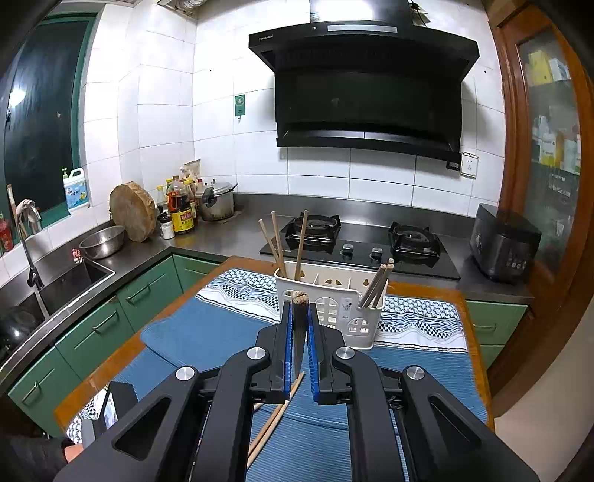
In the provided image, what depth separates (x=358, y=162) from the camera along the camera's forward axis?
40.60 inches

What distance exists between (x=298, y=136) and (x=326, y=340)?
3.602 feet

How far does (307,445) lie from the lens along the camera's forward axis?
0.24m

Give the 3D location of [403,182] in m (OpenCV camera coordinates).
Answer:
(0.528, -0.343, 0.997)

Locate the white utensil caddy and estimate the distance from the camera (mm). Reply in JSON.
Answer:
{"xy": [334, 315], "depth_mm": 382}

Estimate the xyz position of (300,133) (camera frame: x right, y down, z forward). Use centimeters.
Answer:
(2.4, -58.3, 101.1)

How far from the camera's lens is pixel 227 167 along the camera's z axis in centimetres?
126.1

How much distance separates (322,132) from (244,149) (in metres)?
0.47

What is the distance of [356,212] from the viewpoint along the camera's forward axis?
111.7cm

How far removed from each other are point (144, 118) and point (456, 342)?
152.8 cm

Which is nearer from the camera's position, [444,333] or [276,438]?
[276,438]

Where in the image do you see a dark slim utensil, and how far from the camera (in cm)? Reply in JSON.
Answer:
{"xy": [299, 333], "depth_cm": 11.8}

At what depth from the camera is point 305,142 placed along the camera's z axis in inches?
39.90

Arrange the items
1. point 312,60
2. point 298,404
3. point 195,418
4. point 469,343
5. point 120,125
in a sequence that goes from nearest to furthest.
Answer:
point 195,418
point 298,404
point 469,343
point 312,60
point 120,125

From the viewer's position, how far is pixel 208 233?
104.6 centimetres

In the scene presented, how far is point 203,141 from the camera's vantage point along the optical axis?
123.3 cm

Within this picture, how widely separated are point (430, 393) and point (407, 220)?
113.7 centimetres

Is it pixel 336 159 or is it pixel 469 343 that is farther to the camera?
pixel 336 159

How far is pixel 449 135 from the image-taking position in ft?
2.45
